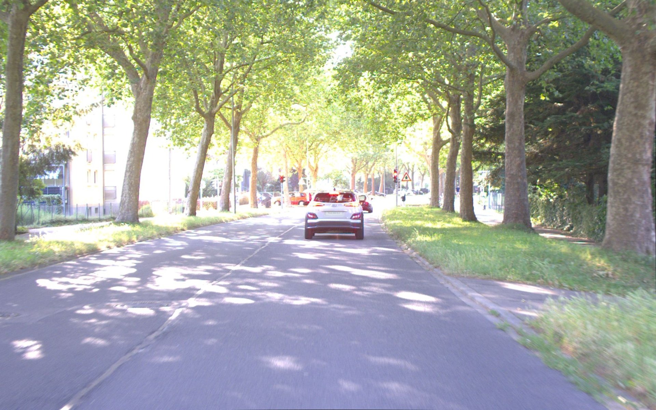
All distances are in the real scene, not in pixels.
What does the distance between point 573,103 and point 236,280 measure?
33.1m

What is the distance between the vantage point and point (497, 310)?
15529 mm

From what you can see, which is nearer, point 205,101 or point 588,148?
point 588,148

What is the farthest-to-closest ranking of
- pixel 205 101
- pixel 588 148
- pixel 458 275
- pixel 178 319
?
pixel 205 101
pixel 588 148
pixel 458 275
pixel 178 319

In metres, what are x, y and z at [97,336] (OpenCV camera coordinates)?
(-2.50, 1.48, 12.83)

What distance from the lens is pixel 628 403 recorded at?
334 inches

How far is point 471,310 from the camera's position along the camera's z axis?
52.1 ft

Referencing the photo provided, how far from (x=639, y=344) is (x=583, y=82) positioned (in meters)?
36.7

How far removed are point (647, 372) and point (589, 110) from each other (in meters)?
45.0

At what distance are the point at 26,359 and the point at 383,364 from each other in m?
3.35

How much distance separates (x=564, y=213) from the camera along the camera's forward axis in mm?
61313

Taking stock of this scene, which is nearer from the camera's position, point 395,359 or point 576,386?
point 576,386

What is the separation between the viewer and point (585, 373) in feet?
32.1

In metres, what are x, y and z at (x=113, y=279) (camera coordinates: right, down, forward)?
(-3.76, 1.40, 20.79)

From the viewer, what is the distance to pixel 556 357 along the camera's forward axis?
34.8 ft

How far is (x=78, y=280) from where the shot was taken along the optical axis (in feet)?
68.6

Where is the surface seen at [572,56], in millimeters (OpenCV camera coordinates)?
(9388, -5441, 44540)

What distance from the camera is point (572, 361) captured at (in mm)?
10582

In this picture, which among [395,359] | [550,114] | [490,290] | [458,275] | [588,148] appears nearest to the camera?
[395,359]

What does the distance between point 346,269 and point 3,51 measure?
14209 millimetres

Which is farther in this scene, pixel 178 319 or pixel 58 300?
pixel 58 300

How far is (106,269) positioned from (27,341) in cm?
1153

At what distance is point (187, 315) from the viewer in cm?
1484
